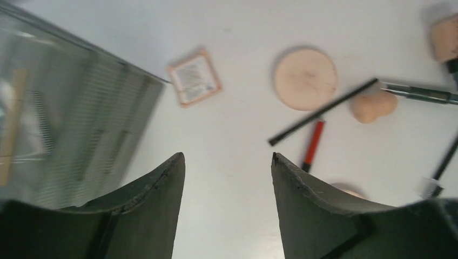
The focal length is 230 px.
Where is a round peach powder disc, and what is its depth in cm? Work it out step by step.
Location: (305, 74)
Endpoints: (276, 89), (335, 70)
Size in the image = sqrt((335 - 276)**2 + (89 - 70)**2) = 62 px
True size ~ 8.6 cm
Depth = focal length * true size / size in the image = 230 * 8.6 / 62 = 31.9 cm
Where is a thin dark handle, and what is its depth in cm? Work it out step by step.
Location: (312, 117)
Endpoints: (270, 143), (377, 78)
Size in the image = sqrt((377 - 270)**2 + (143 - 78)**2) = 125 px
True size ~ 17.5 cm
Depth = focal length * true size / size in the image = 230 * 17.5 / 125 = 32.2 cm
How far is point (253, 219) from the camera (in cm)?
35.4
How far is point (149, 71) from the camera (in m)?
0.387
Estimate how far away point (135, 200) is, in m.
0.076
